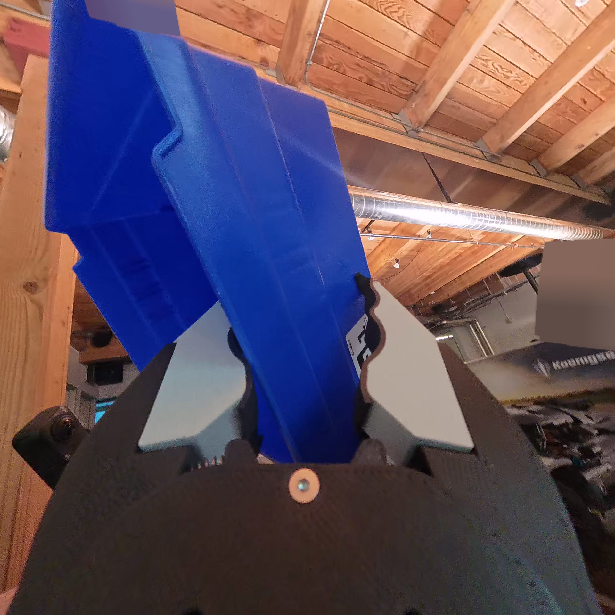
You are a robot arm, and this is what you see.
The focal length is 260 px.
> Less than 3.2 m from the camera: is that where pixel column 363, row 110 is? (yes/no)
yes
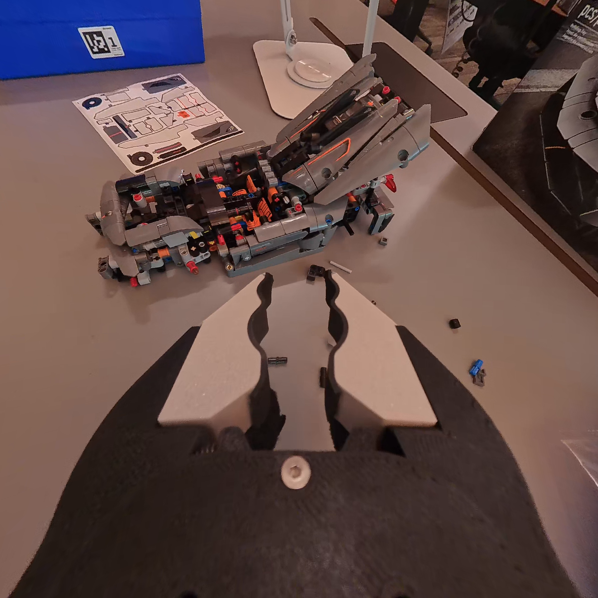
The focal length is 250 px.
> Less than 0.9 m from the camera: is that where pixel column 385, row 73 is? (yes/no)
yes
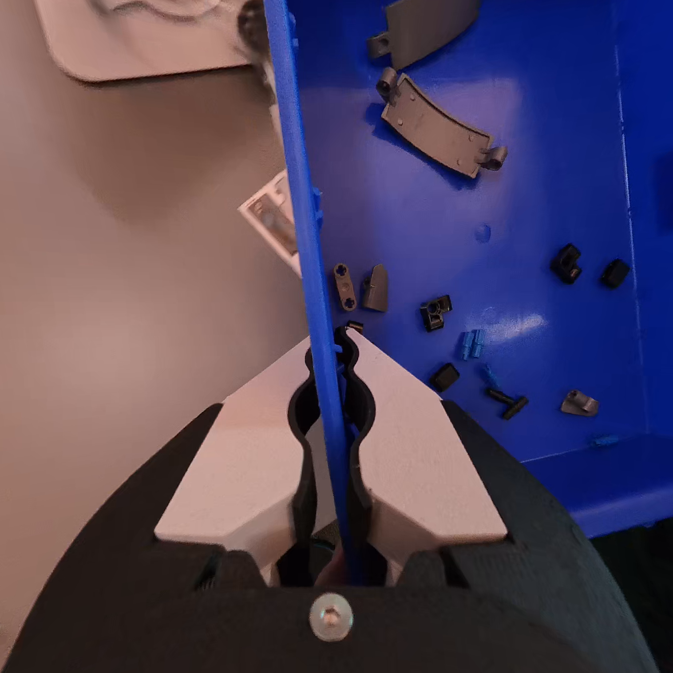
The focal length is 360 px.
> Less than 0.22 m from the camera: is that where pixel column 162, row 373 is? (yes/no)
no
